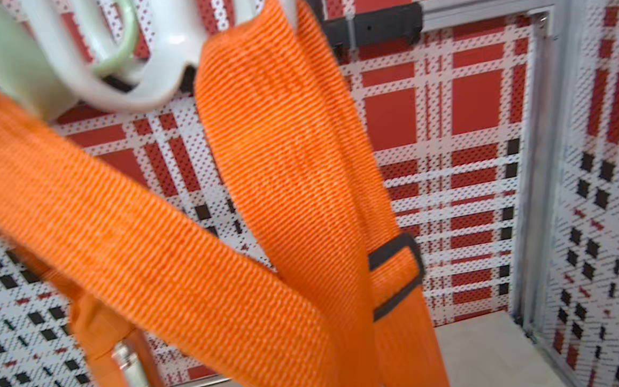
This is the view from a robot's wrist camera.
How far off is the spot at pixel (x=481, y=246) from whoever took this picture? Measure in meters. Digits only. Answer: 0.561
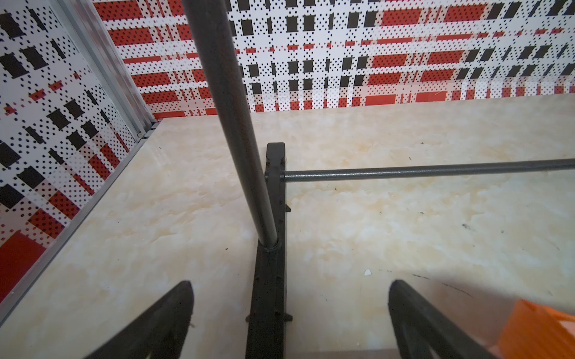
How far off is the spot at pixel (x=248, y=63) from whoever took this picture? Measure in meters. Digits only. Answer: 0.396
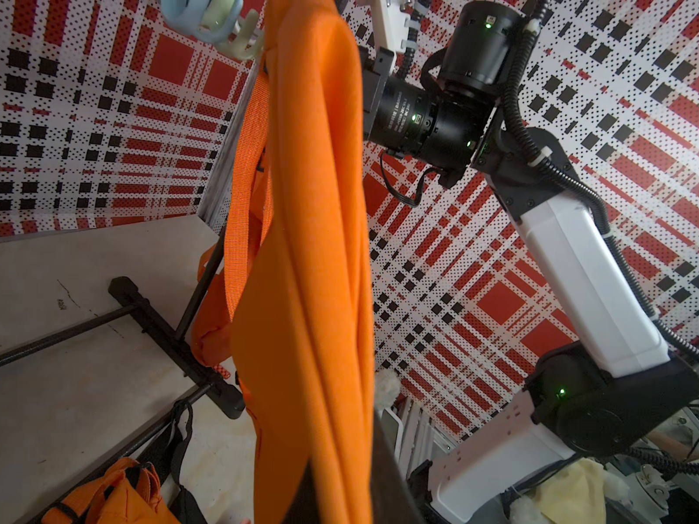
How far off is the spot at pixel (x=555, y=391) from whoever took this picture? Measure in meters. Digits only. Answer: 0.312
